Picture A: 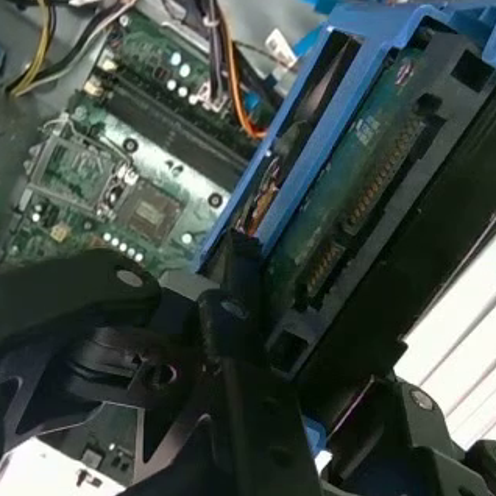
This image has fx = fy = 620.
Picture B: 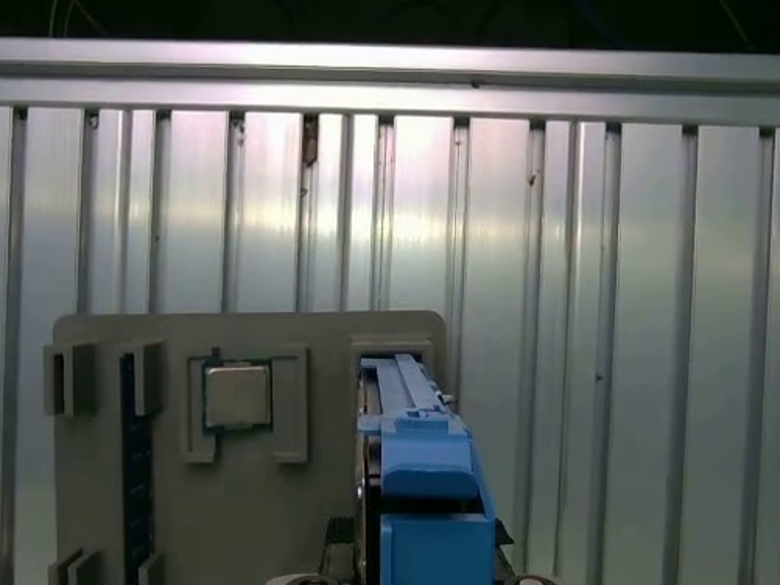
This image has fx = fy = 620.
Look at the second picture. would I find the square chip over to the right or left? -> Left.
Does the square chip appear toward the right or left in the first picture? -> Left.
